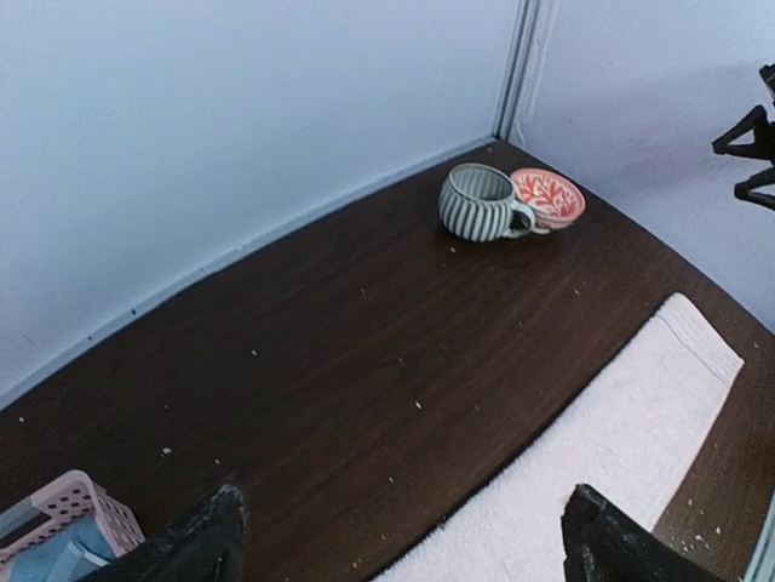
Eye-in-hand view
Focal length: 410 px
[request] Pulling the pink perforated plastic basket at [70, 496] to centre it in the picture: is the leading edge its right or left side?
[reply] right
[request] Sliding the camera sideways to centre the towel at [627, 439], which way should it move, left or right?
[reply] right
